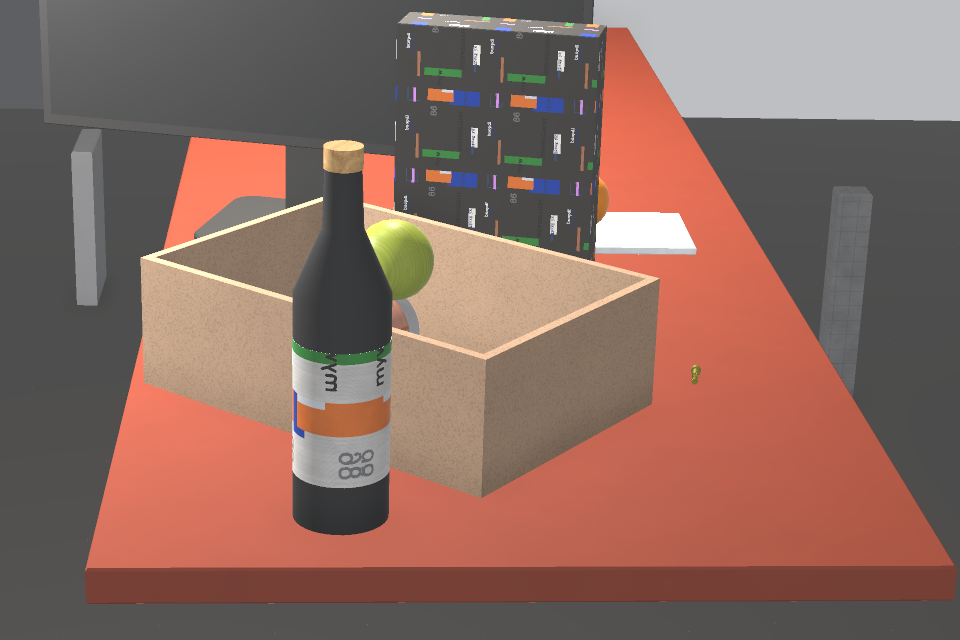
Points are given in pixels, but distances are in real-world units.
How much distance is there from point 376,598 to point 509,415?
20.5 centimetres

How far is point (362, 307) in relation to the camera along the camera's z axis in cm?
154.7

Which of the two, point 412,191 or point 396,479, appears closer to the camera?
point 396,479

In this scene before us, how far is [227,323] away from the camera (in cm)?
180.1

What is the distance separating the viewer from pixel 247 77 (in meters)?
2.265

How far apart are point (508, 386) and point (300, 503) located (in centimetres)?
19.4

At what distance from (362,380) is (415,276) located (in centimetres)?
30.6

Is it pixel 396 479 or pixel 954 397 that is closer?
pixel 396 479

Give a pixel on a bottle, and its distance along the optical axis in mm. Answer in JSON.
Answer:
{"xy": [341, 364], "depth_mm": 1558}

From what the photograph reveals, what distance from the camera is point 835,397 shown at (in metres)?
1.904

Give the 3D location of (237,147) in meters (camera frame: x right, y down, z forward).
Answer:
(-0.307, -0.218, 2.632)

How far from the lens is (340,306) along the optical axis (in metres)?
1.543

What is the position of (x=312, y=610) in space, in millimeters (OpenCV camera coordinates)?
(-279, 484, 3465)

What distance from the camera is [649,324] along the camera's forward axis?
6.031 ft

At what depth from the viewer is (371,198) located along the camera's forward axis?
244.3 centimetres

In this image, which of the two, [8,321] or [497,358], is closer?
[497,358]

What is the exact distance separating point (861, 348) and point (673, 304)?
266.1 cm

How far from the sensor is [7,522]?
3740 millimetres
